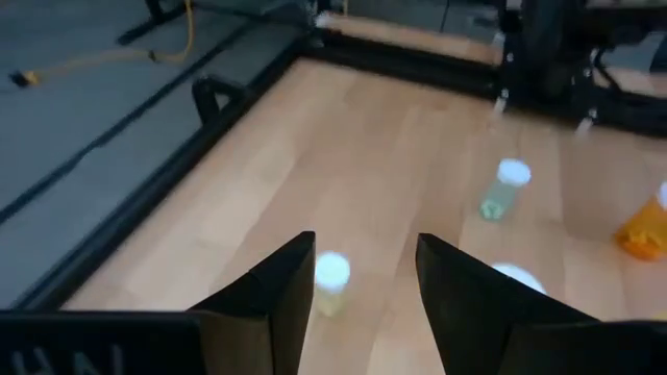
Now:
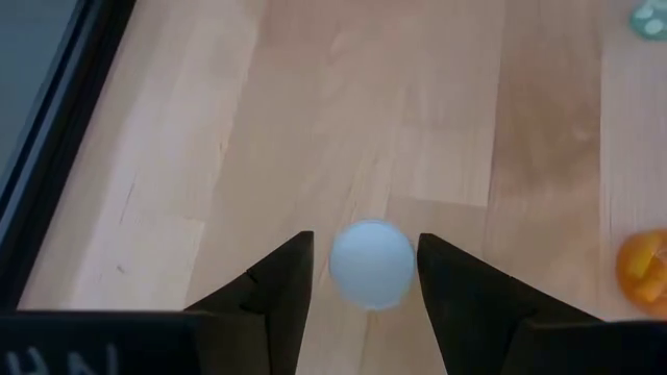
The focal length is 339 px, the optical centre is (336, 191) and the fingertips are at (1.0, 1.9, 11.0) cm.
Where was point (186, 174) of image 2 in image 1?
[231, 223]
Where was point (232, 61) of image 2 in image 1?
[276, 174]
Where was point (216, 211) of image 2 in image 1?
[243, 247]
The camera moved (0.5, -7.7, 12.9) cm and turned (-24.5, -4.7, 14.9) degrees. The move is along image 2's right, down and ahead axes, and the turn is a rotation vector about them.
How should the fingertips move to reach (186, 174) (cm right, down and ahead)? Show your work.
Match in image 1: (231, 223)
Lens distortion: small
Corrected for the turn = (231, 223) rotated by (24.5, 4.7, -14.9) degrees = (250, 100)
Disparity in y = 100 - 174 = -74 px
Pixels from centre = 100 - 191 = -91 px
Depth = (focal length · move down - pixels from centre · move ahead) / disparity = (339 · (-7.7) - (-91) · 12.9) / (-74) = (-2610.3 - (-1173.9)) / (-74) = -1436.4 / (-74) = 19.4 cm
Right of the camera = (x - centre x) · depth / focal length = (186 - 336) · 19.4 / 339 = -8.6 cm
Down from the camera = (y - centre y) · depth / focal length = (174 - 191) · 19.4 / 339 = -1.0 cm
Offset = (right, down, depth) - fingertips = (-8.6, -1.0, 19.4) - (1.0, 1.9, 11.0) = (-9.6, -2.9, 8.4) cm
Between the fingers? no
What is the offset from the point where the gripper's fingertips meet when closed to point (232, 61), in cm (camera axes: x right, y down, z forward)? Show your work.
Match in image 1: (276, 174)
Lens distortion: small
Corrected for the turn = (276, 174) rotated by (24.5, 4.7, -14.9) degrees = (277, 34)
Disparity in x = 277 - 232 = 45 px
Pixels from centre = 277 - 336 = -59 px
Depth = (focal length · move right - pixels from centre · move ahead) / disparity = (339 · 0.5 - (-59) · 12.9) / 45 = (169.5 - (-761.1)) / 45 = 930.6 / 45 = 20.7 cm
Right of the camera = (x - centre x) · depth / focal length = (232 - 336) · 20.7 / 339 = -6.4 cm
Down from the camera = (y - centre y) · depth / focal length = (61 - 191) · 20.7 / 339 = -7.9 cm
Offset = (right, down, depth) - fingertips = (-6.4, -7.9, 20.7) - (1.0, 1.9, 11.0) = (-7.4, -9.8, 9.7) cm
Between the fingers? no
